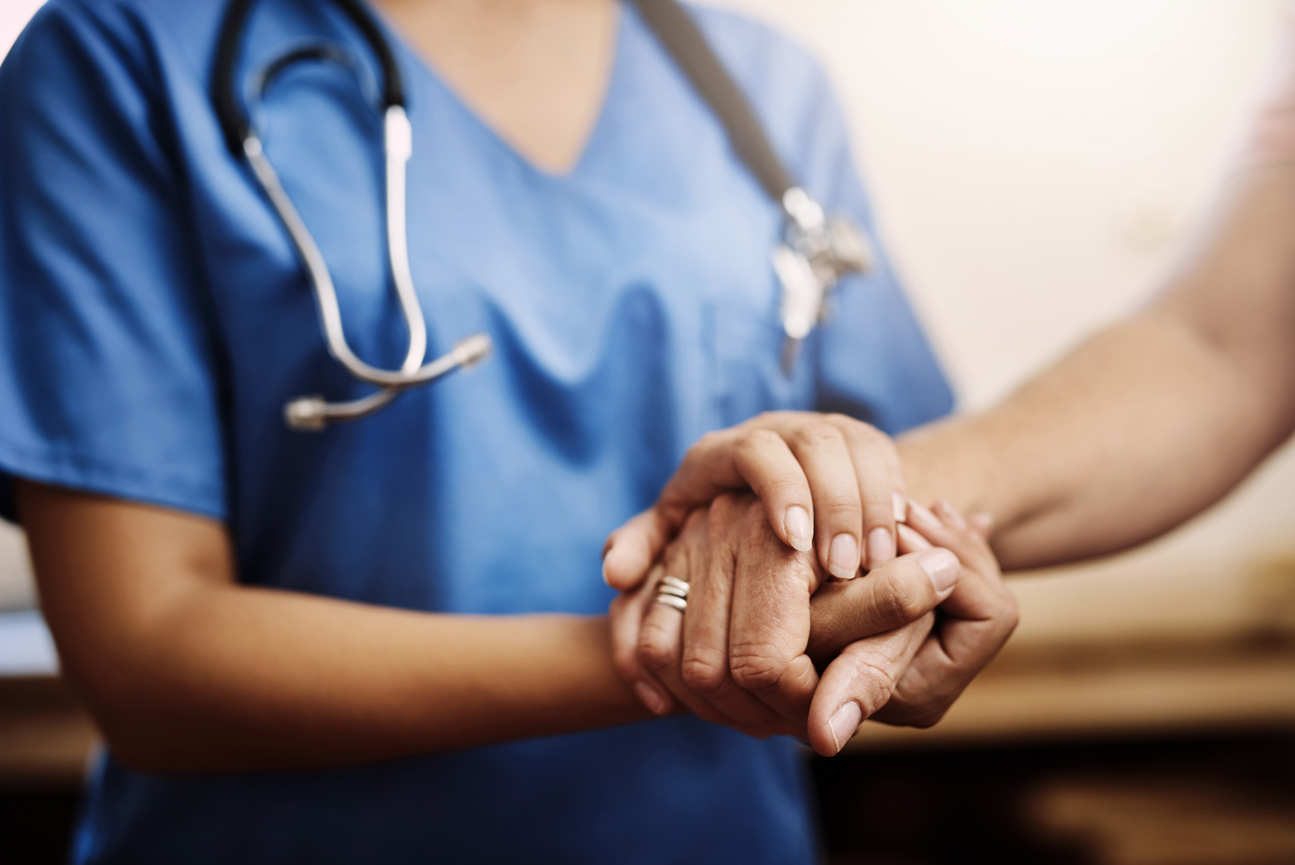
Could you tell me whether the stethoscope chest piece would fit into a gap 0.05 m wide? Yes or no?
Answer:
yes
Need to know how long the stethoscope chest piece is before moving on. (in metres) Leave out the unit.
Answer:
0.072
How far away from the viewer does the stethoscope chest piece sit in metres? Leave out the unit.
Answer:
0.364
